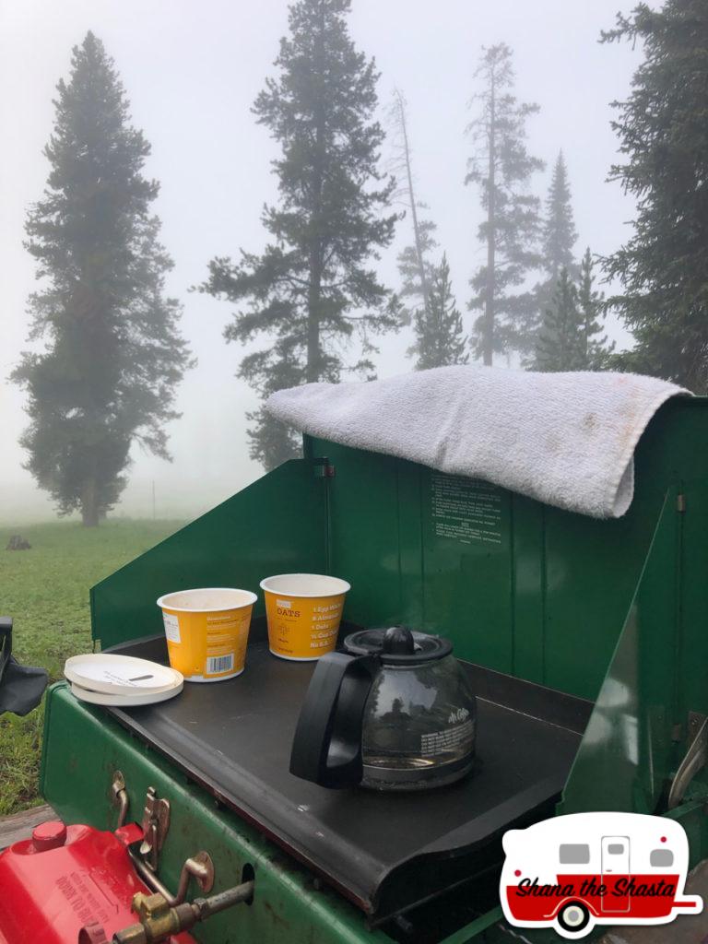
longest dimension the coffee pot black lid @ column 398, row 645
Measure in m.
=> 0.084 metres
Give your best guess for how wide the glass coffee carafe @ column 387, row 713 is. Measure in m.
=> 0.140 metres
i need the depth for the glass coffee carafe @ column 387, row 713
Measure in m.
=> 0.673 metres
